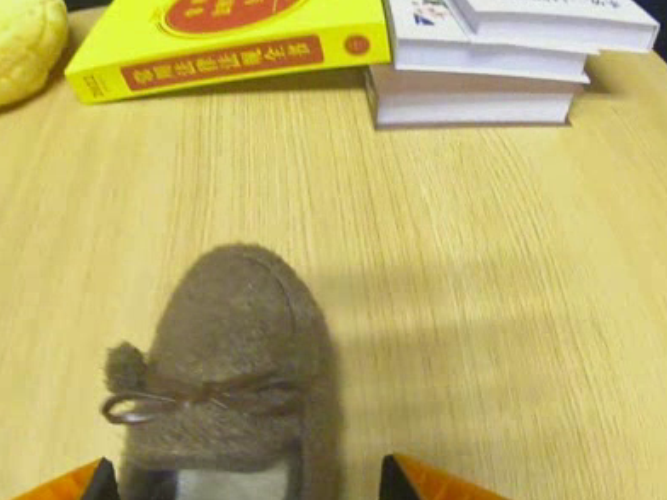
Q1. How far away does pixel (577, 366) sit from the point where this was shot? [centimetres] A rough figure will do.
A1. Maybe 27 cm.

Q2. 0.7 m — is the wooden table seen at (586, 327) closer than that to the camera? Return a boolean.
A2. True

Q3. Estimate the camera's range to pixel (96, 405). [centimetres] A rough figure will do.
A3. That's 27 cm.

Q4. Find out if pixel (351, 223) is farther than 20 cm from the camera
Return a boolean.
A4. True

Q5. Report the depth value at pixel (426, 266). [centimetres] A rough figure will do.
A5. It's about 31 cm away.

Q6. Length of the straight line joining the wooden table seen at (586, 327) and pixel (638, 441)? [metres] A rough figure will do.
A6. About 0.08 m.

